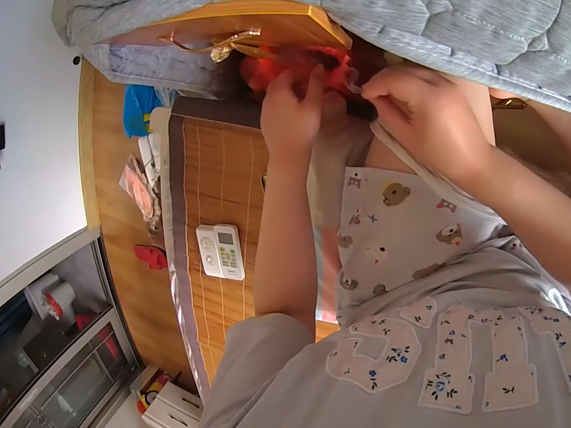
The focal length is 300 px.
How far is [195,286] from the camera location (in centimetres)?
74.4

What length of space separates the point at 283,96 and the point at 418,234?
242 millimetres

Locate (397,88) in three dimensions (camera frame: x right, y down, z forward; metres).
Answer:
(0.088, -0.104, 0.216)

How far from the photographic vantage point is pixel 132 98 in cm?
94.3

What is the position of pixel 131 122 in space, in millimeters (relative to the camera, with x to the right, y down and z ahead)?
(-612, -344, 1005)

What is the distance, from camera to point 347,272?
43.7 cm

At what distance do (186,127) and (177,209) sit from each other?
0.196m

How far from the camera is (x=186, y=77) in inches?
17.71

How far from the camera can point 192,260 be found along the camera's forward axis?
0.703 m

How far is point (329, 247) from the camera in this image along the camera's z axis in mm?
497

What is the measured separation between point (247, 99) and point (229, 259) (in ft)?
1.113

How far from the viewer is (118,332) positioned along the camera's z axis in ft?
5.426

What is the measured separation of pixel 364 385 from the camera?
0.206 meters

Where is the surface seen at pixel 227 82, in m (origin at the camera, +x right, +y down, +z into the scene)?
(-0.121, -0.253, 0.534)

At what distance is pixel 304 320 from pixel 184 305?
1.666 ft

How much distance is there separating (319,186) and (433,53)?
29.0 centimetres

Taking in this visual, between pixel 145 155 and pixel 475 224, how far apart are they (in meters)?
1.153

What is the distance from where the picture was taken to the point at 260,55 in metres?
0.301
